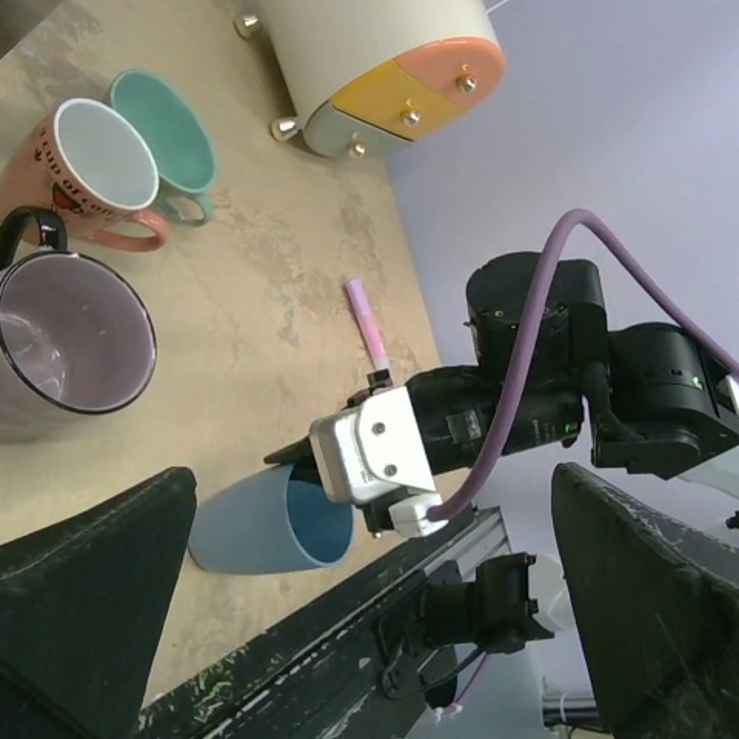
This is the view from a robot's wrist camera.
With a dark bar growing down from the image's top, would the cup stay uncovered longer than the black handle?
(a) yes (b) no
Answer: a
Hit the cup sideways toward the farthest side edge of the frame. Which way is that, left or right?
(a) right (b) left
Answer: a
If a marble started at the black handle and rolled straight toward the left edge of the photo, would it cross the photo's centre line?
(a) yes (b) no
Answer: b
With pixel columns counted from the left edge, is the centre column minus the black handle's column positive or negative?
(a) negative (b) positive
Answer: b
